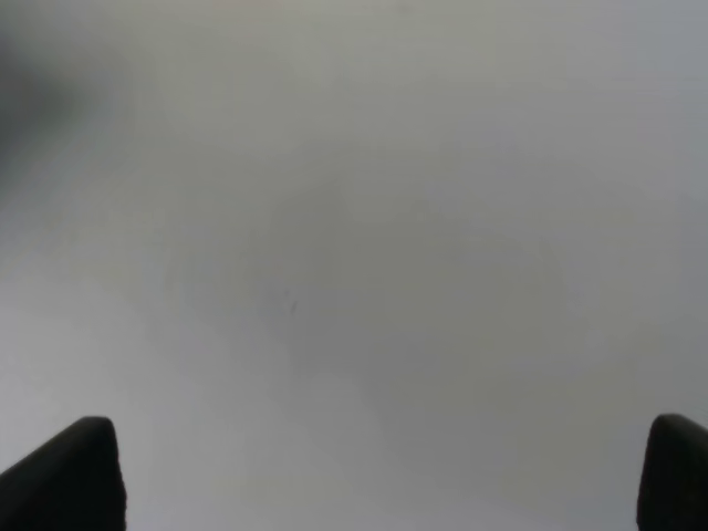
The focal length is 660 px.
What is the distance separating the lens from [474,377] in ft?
0.761

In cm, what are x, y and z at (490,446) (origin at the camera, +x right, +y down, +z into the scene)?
(4.8, 6.1, 23.2)

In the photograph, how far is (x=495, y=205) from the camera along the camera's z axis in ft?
0.759

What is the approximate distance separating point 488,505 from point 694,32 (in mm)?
177

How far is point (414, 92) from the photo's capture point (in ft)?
0.761

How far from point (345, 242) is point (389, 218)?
0.018m

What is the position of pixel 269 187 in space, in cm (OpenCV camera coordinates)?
(-2.9, -2.9, 23.3)

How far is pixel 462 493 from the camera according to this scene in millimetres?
232

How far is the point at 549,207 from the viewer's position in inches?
9.10

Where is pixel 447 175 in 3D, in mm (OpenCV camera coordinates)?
(34, -33, 232)

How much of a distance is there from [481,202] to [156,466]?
14.6 cm

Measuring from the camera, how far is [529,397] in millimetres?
232

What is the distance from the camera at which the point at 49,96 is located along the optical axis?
23.4cm

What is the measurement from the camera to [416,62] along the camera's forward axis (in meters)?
0.232

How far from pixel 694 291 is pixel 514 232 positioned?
0.064m

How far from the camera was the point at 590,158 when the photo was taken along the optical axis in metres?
0.231

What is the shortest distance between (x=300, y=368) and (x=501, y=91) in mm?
119

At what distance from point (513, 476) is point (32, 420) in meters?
0.168
